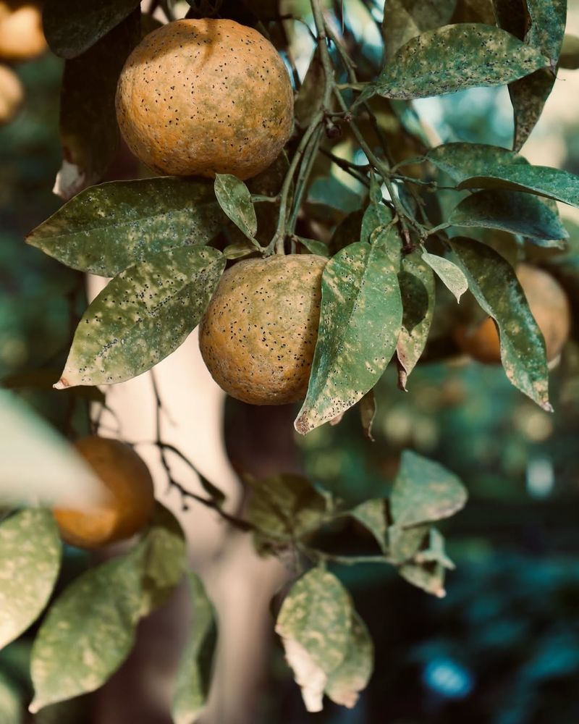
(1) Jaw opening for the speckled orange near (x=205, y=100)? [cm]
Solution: 6.6
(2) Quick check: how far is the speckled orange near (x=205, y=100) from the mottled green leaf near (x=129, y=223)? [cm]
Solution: 5.7
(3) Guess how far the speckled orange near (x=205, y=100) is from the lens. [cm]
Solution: 47.4
